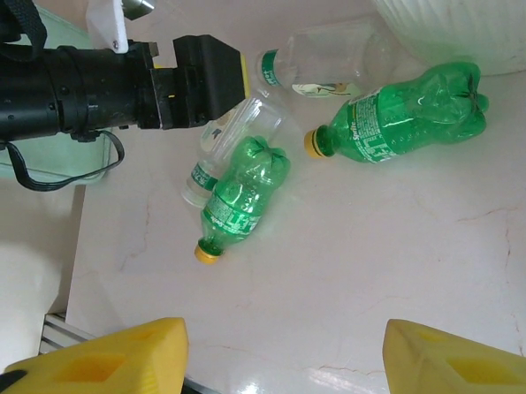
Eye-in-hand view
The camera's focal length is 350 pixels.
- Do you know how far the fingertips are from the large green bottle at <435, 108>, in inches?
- Around 8.9 inches to the large green bottle at <435, 108>.
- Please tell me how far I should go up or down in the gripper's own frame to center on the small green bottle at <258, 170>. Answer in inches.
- The TCP, moving up or down in the gripper's frame to center on the small green bottle at <258, 170>, needs to go 1.9 inches down.
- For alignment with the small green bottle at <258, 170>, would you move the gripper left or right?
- It's left for the small green bottle at <258, 170>.
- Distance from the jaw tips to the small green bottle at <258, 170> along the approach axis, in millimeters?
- Something like 263 millimeters.
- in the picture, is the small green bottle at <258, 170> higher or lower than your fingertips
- The small green bottle at <258, 170> is higher in the picture.
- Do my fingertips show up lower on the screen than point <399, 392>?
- No.
